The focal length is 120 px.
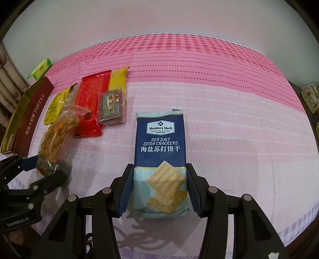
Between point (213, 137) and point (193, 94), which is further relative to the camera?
point (193, 94)

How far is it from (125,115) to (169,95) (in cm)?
7.1

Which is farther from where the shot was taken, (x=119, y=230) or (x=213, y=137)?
(x=213, y=137)

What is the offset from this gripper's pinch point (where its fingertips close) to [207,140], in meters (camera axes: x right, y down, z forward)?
(0.058, -0.031, 0.009)

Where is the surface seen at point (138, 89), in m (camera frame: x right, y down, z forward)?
(-0.032, -0.075, 0.187)

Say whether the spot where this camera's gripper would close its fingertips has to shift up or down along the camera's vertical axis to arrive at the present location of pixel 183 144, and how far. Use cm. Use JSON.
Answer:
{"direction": "up", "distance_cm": 2.8}

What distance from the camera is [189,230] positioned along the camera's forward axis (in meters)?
0.095

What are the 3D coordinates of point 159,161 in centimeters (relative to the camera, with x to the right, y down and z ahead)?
(0.0, 2.4, 11.2)

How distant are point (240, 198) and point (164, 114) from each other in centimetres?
11.1

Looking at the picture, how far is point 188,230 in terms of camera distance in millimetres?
95

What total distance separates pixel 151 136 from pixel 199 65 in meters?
0.190

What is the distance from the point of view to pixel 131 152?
13.9 centimetres

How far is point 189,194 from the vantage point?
9.3 centimetres

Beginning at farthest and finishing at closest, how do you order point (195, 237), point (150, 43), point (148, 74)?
point (150, 43) > point (148, 74) > point (195, 237)

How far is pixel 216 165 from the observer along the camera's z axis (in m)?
0.124

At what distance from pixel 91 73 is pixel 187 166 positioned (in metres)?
0.292

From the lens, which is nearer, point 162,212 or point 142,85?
point 162,212

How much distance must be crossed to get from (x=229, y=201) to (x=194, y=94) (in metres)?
0.151

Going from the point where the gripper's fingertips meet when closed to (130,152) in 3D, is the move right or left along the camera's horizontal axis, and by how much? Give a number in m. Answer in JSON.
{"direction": "left", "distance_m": 0.034}

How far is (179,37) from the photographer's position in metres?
0.295

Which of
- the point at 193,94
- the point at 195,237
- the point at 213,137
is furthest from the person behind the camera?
the point at 193,94

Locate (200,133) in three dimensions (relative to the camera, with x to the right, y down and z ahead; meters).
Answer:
(0.051, -0.003, 0.143)

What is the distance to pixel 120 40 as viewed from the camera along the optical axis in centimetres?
32.6

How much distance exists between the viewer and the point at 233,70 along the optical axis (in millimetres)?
200

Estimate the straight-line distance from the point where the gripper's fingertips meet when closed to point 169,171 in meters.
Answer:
0.025

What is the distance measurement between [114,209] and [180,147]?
0.080 meters

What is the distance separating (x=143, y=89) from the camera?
18.5 centimetres
